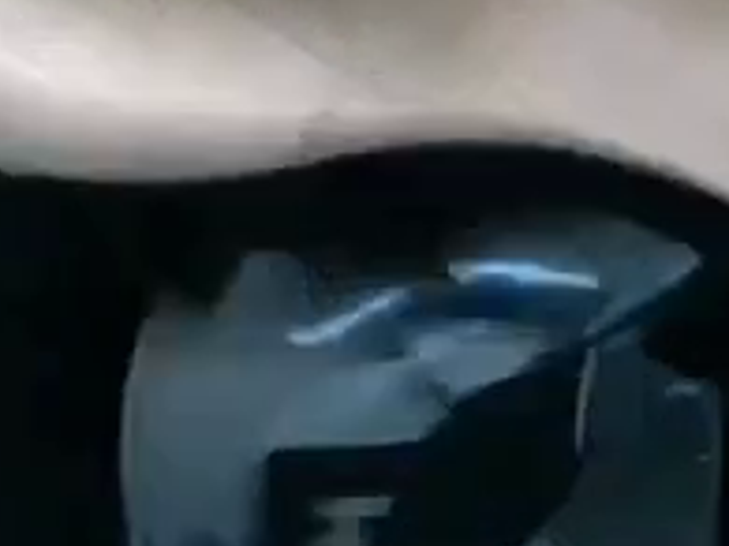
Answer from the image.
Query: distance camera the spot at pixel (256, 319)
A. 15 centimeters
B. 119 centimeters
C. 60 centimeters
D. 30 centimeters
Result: A.
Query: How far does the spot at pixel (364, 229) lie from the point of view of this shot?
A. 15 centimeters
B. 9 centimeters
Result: A.
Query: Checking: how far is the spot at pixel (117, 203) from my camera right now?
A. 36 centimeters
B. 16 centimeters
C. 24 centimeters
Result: B.
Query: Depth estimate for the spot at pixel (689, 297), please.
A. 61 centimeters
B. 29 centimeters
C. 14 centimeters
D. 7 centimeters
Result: C.
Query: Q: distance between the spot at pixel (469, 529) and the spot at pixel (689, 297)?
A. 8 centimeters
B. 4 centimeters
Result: B.
